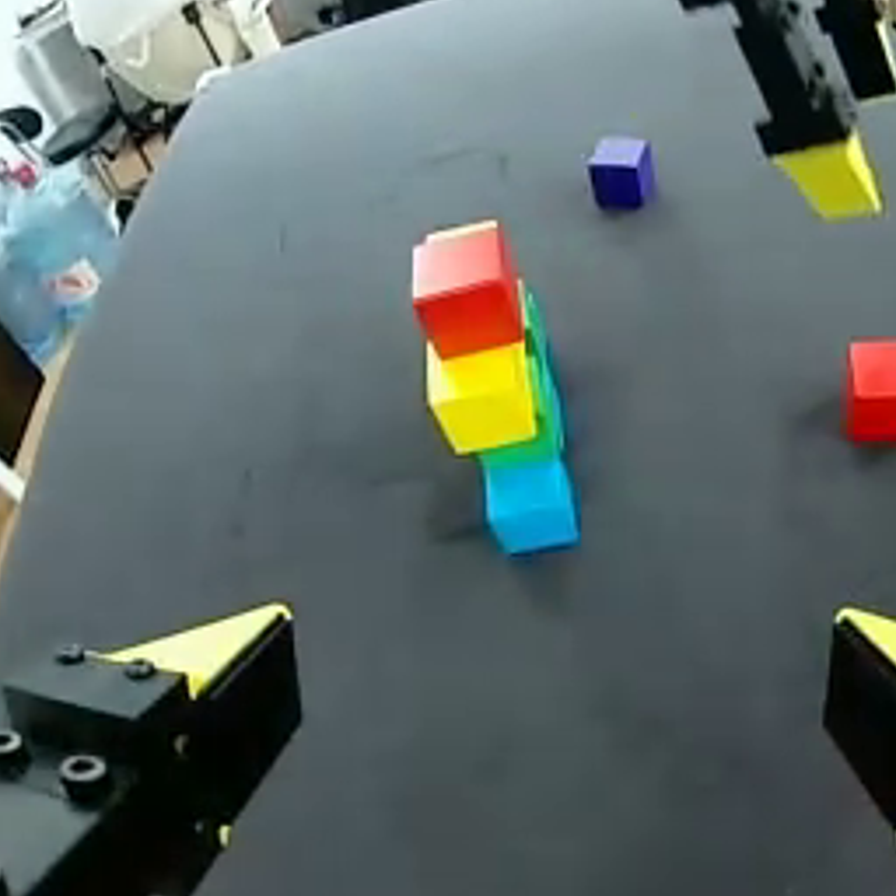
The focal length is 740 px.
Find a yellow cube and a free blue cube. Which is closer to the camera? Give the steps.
Yellow cube: pixel (481, 390), depth ≈ 24.4 cm
Free blue cube: pixel (530, 495), depth ≈ 28.0 cm
Depths: 24.4 < 28.0
Closer to the camera: yellow cube
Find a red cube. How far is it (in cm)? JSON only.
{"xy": [887, 390], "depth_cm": 27.9}
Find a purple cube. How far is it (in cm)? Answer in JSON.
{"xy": [621, 176], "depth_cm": 41.9}
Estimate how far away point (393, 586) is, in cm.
29.8
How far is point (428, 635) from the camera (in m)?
0.279
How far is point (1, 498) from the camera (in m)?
1.435
